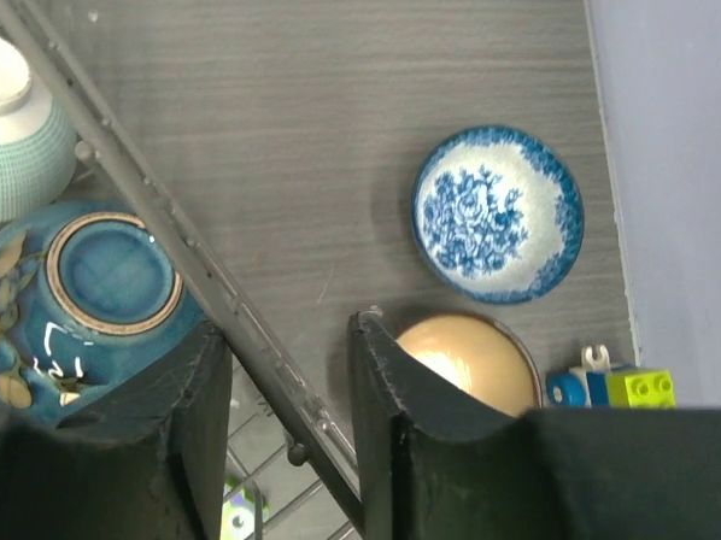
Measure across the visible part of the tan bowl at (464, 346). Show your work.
Physical span ~ 8.9 cm
Edges: (424, 320), (542, 398)
Span in the image = sqrt((542 - 424)**2 + (398 - 320)**2) = 141 px
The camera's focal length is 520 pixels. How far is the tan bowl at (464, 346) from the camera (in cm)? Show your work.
Depth = focal length * physical span / span in the image = 520 * 8.9 / 141 = 32.8 cm
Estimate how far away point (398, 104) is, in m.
0.40
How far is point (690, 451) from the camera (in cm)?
3.3
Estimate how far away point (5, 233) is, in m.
0.21
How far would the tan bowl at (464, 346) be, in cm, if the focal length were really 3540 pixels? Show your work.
Depth = focal length * physical span / span in the image = 3540 * 8.9 / 141 = 223.4 cm
